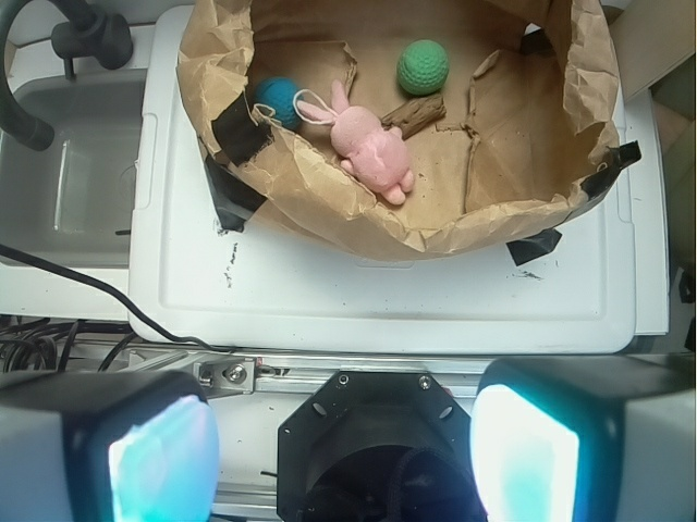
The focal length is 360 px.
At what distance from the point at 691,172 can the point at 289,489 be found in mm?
436

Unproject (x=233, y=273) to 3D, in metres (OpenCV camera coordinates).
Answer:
(-0.080, 0.006, 0.292)

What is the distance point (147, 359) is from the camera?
29.5 cm

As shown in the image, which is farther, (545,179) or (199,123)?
(545,179)

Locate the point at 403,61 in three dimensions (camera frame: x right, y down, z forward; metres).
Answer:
(0.055, -0.157, 0.268)

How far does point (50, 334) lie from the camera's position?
0.311m

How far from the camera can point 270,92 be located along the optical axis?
262 millimetres

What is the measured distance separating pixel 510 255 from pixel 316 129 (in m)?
0.185

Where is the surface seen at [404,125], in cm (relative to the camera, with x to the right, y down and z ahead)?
(5.8, -11.2, 28.4)

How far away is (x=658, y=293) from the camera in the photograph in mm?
279

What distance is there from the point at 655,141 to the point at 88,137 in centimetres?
53.7

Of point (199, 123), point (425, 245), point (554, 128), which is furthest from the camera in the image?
point (554, 128)

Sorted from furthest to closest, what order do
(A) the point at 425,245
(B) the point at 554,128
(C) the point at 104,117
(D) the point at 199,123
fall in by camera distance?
1. (C) the point at 104,117
2. (B) the point at 554,128
3. (D) the point at 199,123
4. (A) the point at 425,245

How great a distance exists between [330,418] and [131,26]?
0.399m

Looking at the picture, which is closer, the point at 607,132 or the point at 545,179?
the point at 607,132

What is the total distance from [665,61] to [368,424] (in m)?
0.344

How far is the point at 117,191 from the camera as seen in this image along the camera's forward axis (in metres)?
0.346

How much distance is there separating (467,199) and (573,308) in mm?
124

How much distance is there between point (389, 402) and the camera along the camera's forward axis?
0.272m

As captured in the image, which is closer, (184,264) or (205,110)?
(205,110)

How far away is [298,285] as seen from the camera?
0.950 feet

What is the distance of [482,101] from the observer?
0.942 ft

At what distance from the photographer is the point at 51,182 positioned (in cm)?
34.8
